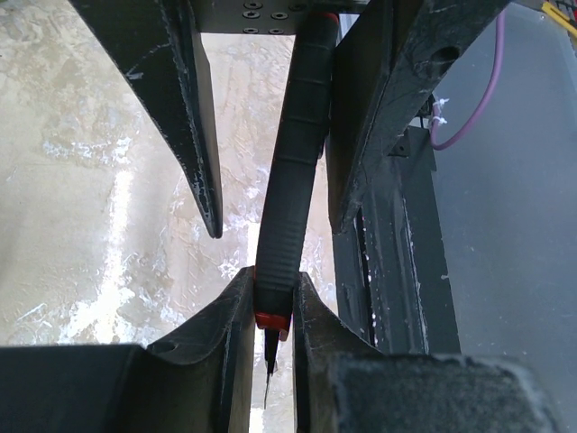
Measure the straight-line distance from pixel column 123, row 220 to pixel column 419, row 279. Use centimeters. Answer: 32.9
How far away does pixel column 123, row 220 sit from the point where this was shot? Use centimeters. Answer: 32.9
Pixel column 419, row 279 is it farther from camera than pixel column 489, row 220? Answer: no
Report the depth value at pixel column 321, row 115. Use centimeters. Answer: 13.1
